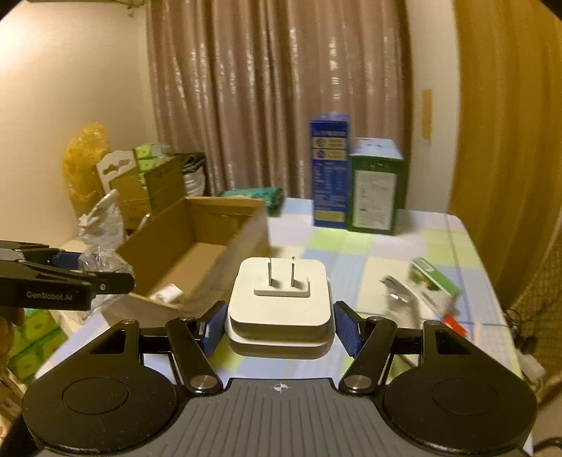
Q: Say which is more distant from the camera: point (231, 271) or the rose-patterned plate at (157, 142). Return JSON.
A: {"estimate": null}
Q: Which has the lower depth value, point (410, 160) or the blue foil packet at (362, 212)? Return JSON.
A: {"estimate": null}
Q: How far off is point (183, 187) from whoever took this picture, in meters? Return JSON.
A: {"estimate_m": 1.55}
